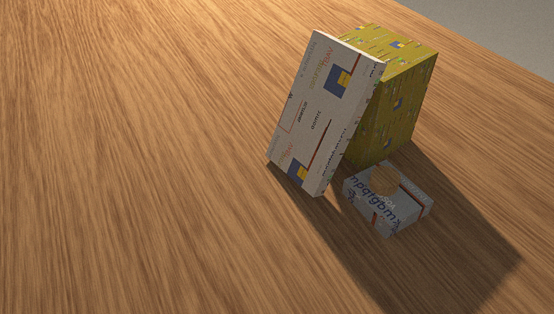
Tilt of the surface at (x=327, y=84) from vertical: 27°
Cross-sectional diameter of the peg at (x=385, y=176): 3 cm
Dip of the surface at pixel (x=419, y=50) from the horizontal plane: 0°
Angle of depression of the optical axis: 45°
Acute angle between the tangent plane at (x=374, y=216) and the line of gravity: 1°
